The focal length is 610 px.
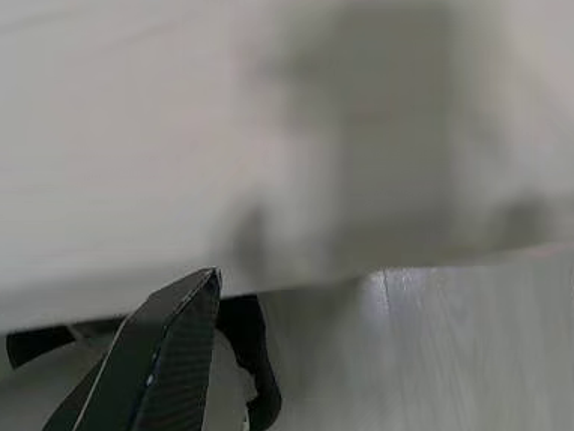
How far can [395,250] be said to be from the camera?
0.207 m

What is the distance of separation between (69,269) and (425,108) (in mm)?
135

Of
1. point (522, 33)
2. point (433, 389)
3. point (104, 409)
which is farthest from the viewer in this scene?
point (433, 389)

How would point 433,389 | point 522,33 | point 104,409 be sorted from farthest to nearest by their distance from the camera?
point 433,389 → point 522,33 → point 104,409

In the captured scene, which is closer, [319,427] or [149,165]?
[149,165]

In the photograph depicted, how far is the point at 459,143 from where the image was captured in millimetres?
198

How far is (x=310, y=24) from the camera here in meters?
0.203

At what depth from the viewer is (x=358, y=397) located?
625 mm

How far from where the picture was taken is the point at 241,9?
8.15 inches

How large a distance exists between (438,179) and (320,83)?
0.166ft

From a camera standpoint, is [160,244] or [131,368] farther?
[160,244]

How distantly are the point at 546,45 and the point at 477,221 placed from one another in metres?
0.062

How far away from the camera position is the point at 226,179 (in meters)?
0.211

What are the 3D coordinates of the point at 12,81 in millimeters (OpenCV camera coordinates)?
(-93, -46, 221)

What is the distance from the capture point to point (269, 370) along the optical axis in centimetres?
62.6

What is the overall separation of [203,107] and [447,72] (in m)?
0.082

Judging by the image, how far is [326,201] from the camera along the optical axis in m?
0.208

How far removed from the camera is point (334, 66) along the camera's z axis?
20.2cm

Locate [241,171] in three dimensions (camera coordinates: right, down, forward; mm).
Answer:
(-15, -15, 210)

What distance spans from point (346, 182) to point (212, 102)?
0.172 ft

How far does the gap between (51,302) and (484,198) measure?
15.5cm

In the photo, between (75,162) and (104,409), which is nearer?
(104,409)

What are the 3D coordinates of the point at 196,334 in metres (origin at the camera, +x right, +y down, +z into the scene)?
(-0.014, 0.018, 0.097)
